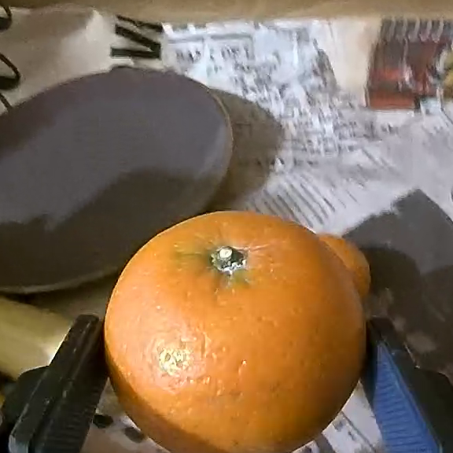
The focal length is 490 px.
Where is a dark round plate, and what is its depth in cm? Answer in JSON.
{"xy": [75, 178], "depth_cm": 29.3}
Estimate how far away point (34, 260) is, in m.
0.233
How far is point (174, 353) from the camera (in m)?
0.091
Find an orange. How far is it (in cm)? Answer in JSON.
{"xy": [233, 323], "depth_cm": 9.2}
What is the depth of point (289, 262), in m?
0.102
